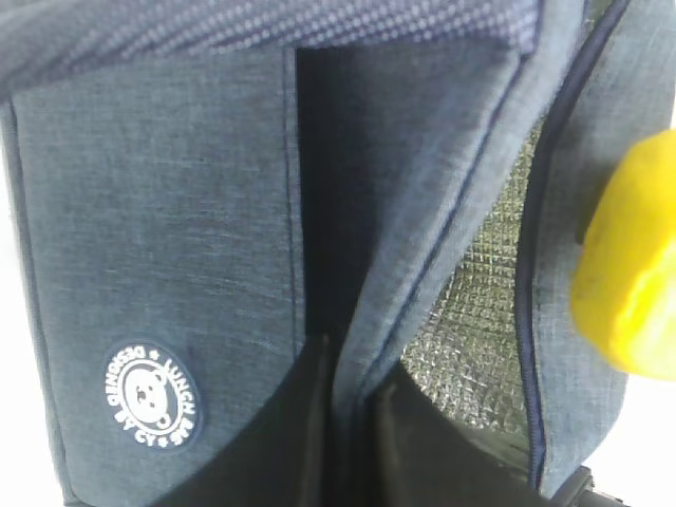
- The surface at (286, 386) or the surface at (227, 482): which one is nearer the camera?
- the surface at (227, 482)
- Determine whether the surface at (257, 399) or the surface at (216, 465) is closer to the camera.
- the surface at (216, 465)
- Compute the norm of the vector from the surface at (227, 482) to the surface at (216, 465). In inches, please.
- 0.2 inches
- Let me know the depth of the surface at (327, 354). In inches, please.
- 4.2 inches
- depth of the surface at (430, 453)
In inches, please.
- 2.9 inches
